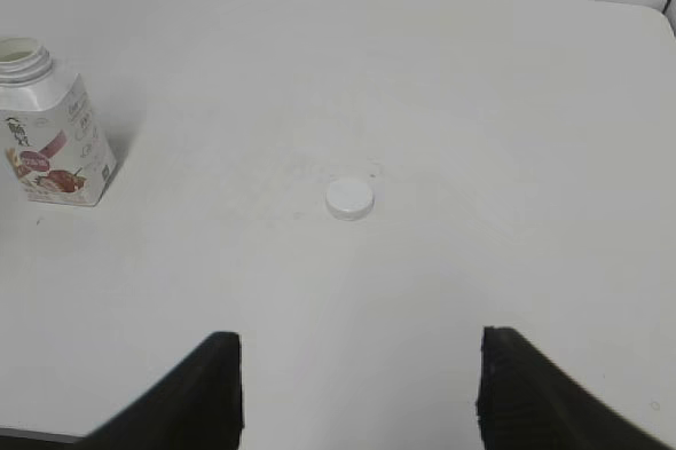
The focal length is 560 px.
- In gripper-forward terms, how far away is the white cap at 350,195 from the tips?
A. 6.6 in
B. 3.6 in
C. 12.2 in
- C
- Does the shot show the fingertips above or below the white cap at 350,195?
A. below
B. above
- A
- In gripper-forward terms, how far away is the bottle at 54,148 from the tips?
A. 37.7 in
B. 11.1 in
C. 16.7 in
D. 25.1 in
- B
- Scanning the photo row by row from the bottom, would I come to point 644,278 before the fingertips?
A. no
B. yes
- A
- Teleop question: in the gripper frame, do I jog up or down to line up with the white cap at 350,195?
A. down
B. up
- A
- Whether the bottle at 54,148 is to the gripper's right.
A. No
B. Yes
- A
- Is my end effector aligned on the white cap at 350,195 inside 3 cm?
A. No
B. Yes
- A
